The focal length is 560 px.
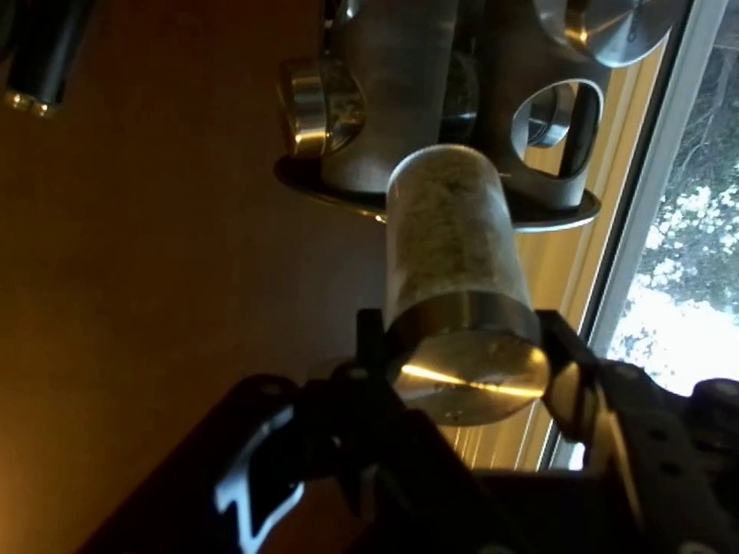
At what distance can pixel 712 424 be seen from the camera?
4.58 inches

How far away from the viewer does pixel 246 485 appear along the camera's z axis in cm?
9.8

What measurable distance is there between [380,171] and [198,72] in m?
0.25

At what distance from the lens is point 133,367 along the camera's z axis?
52.5cm

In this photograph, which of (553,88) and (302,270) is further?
(302,270)

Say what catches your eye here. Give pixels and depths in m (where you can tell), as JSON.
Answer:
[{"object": "silver stand", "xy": [389, 101], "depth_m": 0.250}, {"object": "window", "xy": [728, 200]}, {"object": "glass spice jar", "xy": [451, 231]}]

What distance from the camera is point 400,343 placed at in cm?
14.1

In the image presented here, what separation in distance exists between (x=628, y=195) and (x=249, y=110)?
1.094ft

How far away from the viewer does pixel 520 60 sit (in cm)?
25.7

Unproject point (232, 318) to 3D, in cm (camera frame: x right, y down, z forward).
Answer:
(-13.5, 4.0, 54.9)

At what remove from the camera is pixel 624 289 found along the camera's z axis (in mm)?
537

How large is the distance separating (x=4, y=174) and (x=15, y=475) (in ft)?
0.95

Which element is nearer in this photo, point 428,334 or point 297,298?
point 428,334

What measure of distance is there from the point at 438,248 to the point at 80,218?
38.7 centimetres

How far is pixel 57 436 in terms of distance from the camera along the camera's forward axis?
521mm

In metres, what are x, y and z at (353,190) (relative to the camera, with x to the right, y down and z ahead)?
(-0.008, -0.041, 0.270)

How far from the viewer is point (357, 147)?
26.1cm

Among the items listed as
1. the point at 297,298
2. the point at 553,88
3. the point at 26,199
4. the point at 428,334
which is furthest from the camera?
the point at 297,298
